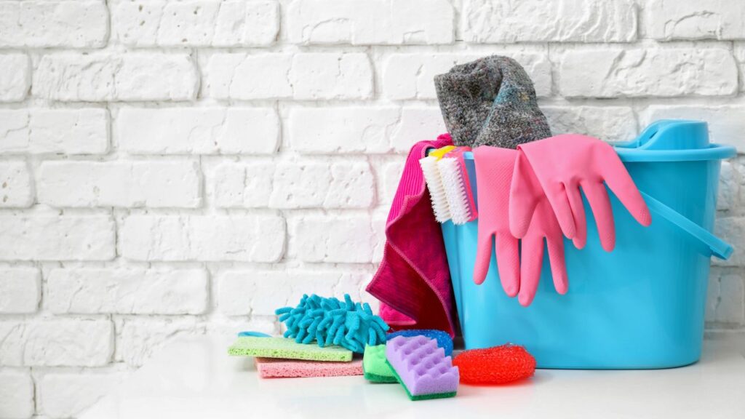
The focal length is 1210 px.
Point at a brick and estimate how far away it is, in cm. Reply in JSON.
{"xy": [648, 71], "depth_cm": 165.1}
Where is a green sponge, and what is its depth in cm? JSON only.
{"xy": [286, 350], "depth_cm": 147.9}
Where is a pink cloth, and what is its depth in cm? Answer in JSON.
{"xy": [415, 255], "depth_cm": 156.7}
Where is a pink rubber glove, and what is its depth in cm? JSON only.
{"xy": [504, 240], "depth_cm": 144.5}
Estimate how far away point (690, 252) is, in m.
1.470
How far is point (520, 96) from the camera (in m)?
1.521
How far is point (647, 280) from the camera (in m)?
1.463
